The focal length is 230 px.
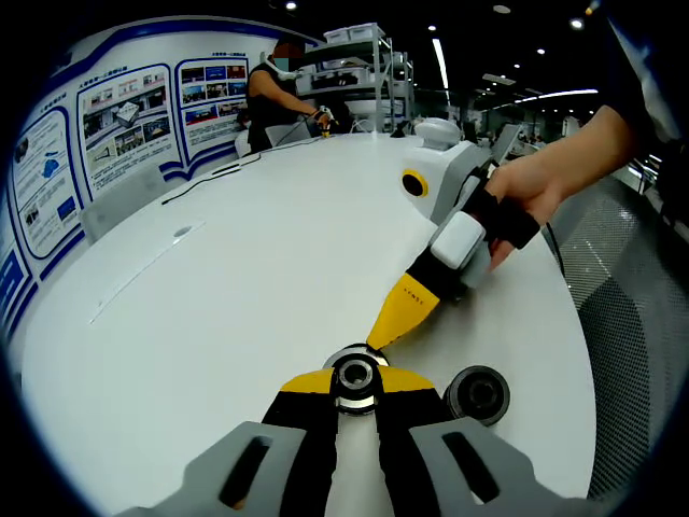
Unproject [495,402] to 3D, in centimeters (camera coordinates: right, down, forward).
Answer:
(8.2, 7.8, 9.2)

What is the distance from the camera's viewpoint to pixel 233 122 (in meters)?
1.911

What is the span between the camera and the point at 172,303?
0.194 meters

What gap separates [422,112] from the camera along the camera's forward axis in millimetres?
5184

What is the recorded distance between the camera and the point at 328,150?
86.1cm

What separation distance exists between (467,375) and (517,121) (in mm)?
7789

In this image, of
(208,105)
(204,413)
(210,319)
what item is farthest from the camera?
(208,105)

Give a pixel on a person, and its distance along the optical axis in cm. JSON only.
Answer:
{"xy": [269, 92], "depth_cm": 105.6}

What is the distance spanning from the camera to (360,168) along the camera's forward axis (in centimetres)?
54.9

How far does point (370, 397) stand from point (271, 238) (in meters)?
0.237

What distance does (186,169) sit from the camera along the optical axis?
1620 mm

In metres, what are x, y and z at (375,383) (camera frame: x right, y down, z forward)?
(0.013, 0.065, 0.112)

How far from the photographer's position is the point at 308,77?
194.2cm

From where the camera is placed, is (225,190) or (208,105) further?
(208,105)

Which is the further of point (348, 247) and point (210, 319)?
point (348, 247)

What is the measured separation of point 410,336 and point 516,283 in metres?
0.136

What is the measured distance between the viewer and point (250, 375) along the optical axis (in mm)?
137

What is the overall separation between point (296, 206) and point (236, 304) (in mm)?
223
